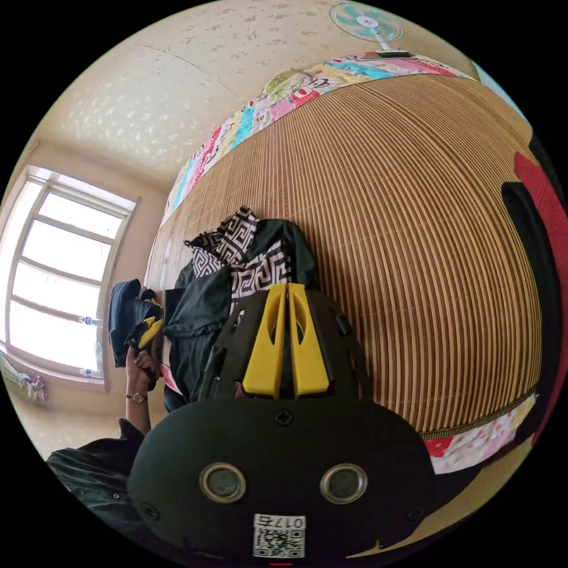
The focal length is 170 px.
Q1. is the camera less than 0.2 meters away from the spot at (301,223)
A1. no

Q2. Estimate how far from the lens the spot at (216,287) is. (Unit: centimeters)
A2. about 33.3 centimeters

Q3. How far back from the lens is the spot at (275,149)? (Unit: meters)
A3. about 0.419 meters

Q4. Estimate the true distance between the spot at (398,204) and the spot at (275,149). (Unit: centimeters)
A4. about 43.7 centimeters

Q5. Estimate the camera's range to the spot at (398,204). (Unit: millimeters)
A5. about 203 millimeters

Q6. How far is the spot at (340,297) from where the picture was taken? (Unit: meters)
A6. about 0.229 meters

